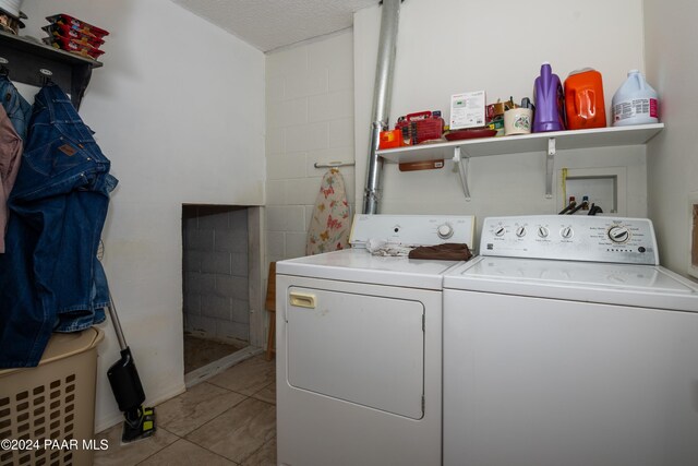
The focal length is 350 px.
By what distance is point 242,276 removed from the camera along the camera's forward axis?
9.48ft

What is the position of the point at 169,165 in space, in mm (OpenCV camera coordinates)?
(-1079, -407, 2080)

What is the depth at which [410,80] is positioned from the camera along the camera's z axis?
2.03m

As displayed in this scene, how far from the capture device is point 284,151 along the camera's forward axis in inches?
106

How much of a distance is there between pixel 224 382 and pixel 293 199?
1.37 meters

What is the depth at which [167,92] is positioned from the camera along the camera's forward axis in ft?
6.81

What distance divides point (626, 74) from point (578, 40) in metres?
0.26

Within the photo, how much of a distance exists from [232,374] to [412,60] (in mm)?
2361

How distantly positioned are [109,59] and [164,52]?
0.34 m

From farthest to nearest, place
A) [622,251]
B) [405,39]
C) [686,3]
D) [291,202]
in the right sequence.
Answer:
1. [291,202]
2. [405,39]
3. [622,251]
4. [686,3]

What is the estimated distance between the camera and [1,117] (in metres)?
1.27

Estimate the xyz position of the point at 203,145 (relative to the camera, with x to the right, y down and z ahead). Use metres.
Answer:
(-0.96, -0.58, 2.29)

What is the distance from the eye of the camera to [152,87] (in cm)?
200

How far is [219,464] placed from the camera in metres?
1.57

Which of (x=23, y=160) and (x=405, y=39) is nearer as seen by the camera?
(x=23, y=160)

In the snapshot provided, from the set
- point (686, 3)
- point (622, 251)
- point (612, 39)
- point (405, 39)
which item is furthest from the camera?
point (405, 39)

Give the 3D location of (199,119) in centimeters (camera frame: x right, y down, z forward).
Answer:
(-98, -74, 226)

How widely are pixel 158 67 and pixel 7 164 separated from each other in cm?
105

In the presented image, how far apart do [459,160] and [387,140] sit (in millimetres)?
395

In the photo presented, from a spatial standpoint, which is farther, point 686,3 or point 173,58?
point 173,58

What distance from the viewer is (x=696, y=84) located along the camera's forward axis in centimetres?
102

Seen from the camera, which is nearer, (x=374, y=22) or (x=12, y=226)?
(x=12, y=226)

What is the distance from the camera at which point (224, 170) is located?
244 centimetres
